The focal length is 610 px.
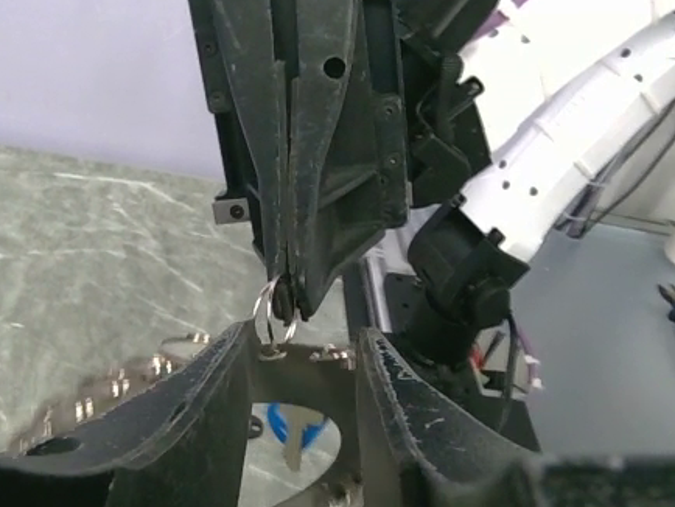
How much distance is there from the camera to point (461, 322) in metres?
0.506

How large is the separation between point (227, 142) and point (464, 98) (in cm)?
15.8

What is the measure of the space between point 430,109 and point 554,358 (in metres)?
0.379

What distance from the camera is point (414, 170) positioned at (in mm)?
331

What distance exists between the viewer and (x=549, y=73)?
1.187 ft

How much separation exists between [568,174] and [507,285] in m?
0.095

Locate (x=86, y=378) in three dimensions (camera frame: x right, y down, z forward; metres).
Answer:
(-0.192, 0.096, 0.458)

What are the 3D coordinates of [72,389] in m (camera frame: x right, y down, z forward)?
(-0.198, 0.102, 0.447)

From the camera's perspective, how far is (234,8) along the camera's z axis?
0.199 metres

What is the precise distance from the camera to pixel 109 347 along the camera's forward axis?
488mm

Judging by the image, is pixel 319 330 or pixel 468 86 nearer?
pixel 468 86

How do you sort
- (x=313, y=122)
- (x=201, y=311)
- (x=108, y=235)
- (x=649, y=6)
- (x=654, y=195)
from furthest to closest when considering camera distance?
(x=654, y=195) > (x=108, y=235) > (x=201, y=311) > (x=649, y=6) > (x=313, y=122)

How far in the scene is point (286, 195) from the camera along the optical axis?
17.5cm

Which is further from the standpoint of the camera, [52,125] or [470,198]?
[52,125]

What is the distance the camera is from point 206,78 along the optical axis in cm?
21.7

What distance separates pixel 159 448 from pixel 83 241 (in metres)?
0.548

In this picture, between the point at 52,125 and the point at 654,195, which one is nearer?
the point at 52,125

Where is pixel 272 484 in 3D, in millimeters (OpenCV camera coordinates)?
(-46, 165, 430)

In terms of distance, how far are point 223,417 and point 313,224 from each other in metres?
0.072

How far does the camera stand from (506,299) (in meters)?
0.484

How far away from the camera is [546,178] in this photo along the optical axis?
0.446 metres

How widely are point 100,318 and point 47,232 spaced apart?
4.92 inches

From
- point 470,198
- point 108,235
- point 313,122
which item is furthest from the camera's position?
point 108,235
